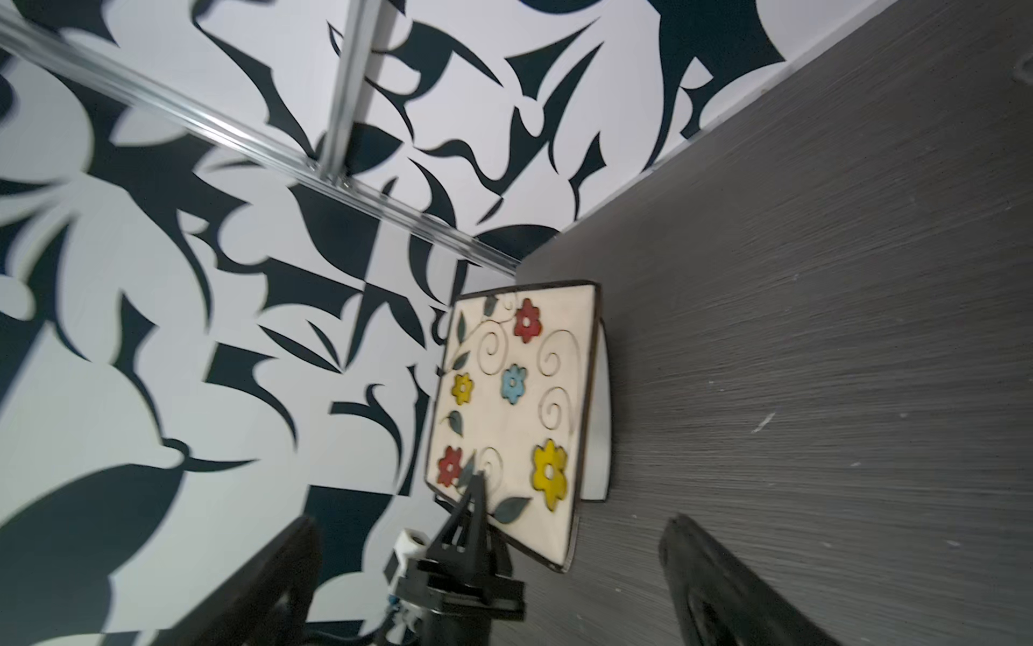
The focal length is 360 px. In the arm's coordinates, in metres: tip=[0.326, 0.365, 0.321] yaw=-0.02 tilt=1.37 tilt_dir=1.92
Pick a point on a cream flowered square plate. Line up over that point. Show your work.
Cream flowered square plate: pixel (511, 409)
Where the gripper would land: (941, 588)
Offset right in the picture ≈ -0.172 m
Offset up in the picture ≈ 0.140 m
Picture right, in the arm's axes = (cos(yaw), sin(yaw)) = (cos(-0.02), sin(-0.02)) = (1.000, -0.020)
Picture up, in the arm's axes = (-sin(yaw), cos(yaw)) = (0.020, 1.000)
Move = offset right × picture right + offset up × picture up = -0.172 × (1.000, -0.020) + 0.140 × (0.020, 1.000) = (-0.169, 0.143) m
New position = tip + move = (0.326, 0.365) + (-0.169, 0.143) = (0.157, 0.508) m
Distance to move = √((-0.169)² + 0.143²) = 0.221 m
Lined up before moving (within 0.02 m)? 0.221 ≥ 0.02, so no
